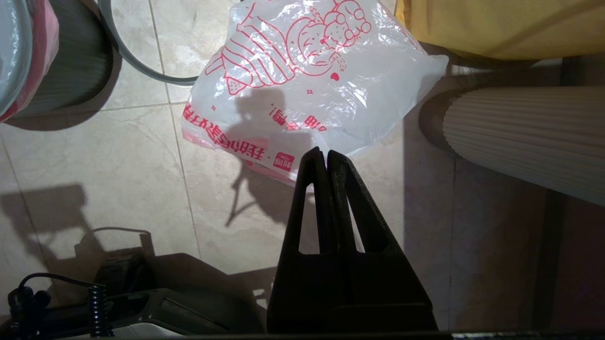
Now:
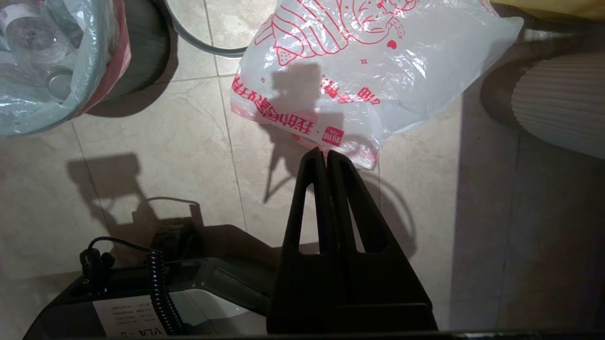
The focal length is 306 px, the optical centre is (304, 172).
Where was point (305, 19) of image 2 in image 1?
[253, 52]
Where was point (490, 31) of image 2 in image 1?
[421, 66]
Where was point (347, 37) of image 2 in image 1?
[293, 69]
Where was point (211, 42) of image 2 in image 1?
[163, 71]
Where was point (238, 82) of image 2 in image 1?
[189, 110]
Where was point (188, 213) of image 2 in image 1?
[138, 243]
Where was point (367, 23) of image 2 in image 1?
[311, 57]
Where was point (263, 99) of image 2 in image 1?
[215, 126]
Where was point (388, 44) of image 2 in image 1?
[332, 76]
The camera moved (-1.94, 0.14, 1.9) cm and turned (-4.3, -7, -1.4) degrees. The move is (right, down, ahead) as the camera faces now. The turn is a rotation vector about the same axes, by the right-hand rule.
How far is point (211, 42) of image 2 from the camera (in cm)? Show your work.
Match in image 1: (163, 71)
Lens distortion: small
Without the rotation = (163, 71) rotated by (4.3, 7, 1.4) degrees = (206, 47)
Shift in x = 206 − 211 = -5 px, too small to triangulate
Depth by eye ≈ 56.4 cm
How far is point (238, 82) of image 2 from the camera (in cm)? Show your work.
Match in image 1: (189, 110)
Lens distortion: small
Without the rotation = (189, 110) rotated by (4.3, 7, 1.4) degrees = (230, 86)
Shift in x = 230 − 238 = -8 px, too small to triangulate
Depth by eye ≈ 53.2 cm
